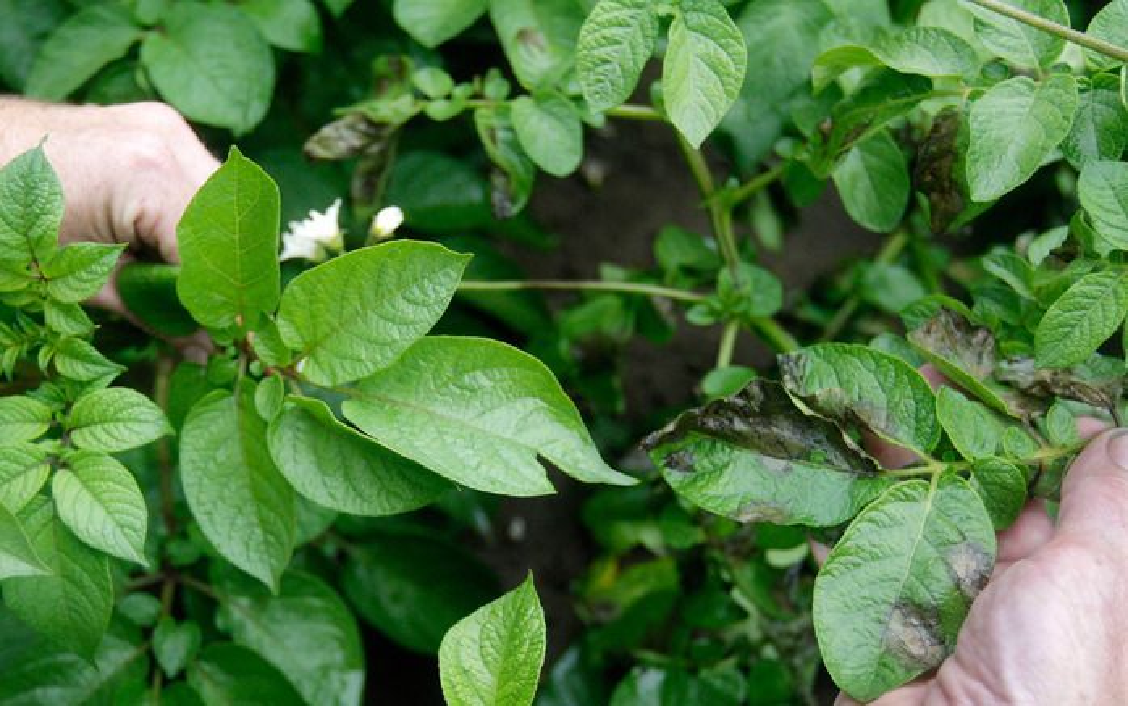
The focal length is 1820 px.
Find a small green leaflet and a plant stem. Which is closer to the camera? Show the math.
Small green leaflet: at (479, 417), depth ≈ 46.0 cm
Plant stem: at (579, 286), depth ≈ 62.4 cm
Depths: 46.0 < 62.4
Closer: small green leaflet
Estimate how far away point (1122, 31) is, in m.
0.486
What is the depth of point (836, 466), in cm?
48.1
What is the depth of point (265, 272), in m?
0.457
